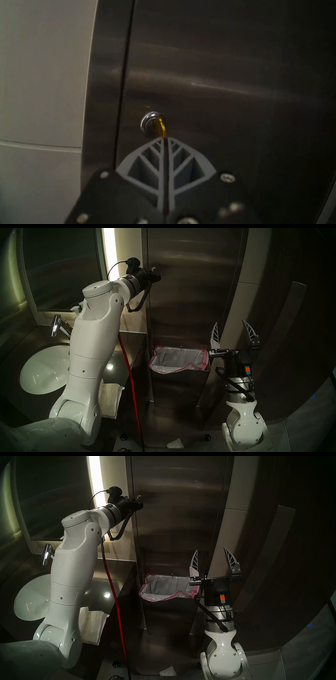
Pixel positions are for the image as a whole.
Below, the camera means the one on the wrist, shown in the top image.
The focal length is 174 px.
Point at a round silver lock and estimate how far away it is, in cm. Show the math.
Pixel: (149, 123)
Edge pixels: (148, 136), (153, 111)
Apparent size = √((153 - 148)² + (136 - 111)²) = 25 px
Actual size ≈ 2.1 cm
Depth = focal length × actual size / apparent size = 174 × 2.1 / 25 = 14.6 cm
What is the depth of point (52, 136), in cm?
12.3
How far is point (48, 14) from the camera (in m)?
0.110
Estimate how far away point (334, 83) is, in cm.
21.1
